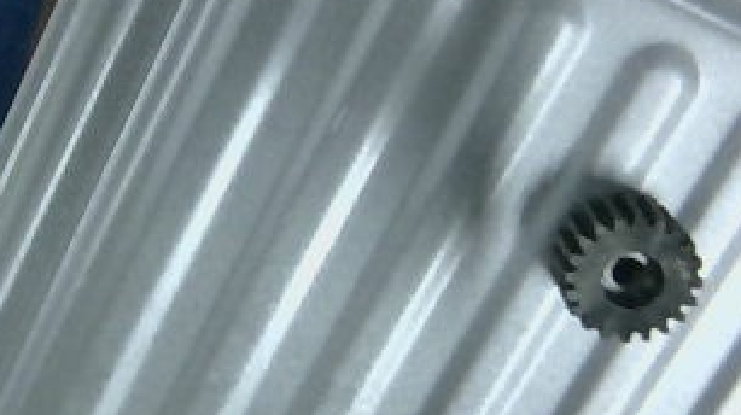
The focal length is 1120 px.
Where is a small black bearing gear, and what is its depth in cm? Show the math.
Location: (626, 259)
Edge pixels: (599, 196), (651, 328)
Apparent span = √((651 - 599)² + (328 - 196)²) = 142 px
Physical span ≈ 2.2 cm
Depth = focal length × physical span / apparent span = 1120 × 2.2 / 142 = 17.4 cm
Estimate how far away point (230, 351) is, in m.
0.193
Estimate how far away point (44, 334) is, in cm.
19.5
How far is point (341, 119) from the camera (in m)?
0.182
